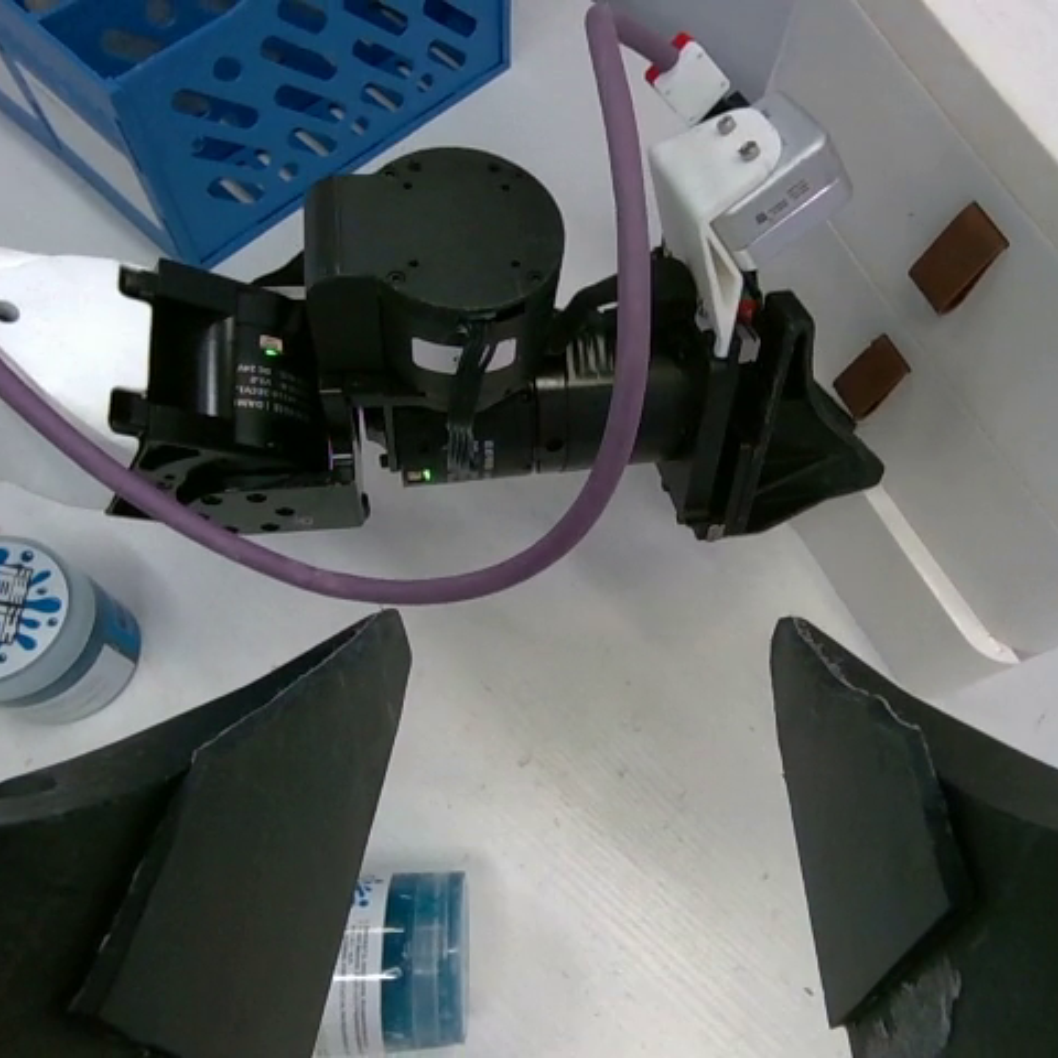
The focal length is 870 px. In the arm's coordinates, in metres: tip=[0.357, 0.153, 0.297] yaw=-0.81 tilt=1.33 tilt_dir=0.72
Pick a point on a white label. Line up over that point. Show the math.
White label: at (351, 1026)
Spot straight below the gripper: (524, 832)
Error right in the image ≈ -0.061 m
Error up in the image ≈ -0.076 m
Image right, in the arm's axes = (cos(yaw), sin(yaw)) = (cos(-0.81), sin(-0.81)) = (0.689, -0.724)
Image up, in the arm's axes = (-sin(yaw), cos(yaw)) = (0.724, 0.689)
Move = error right × image right + error up × image up = -0.061 × (0.689, -0.724) + (-0.076) × (0.724, 0.689) = (-0.097, -0.008) m
New position = tip + move = (0.357, 0.153) + (-0.097, -0.008) = (0.260, 0.145) m
Distance to move = √((-0.097)² + (-0.008)²) = 0.097 m
Lined up already (within 0.02 m)? 0.097 ≥ 0.02, so no
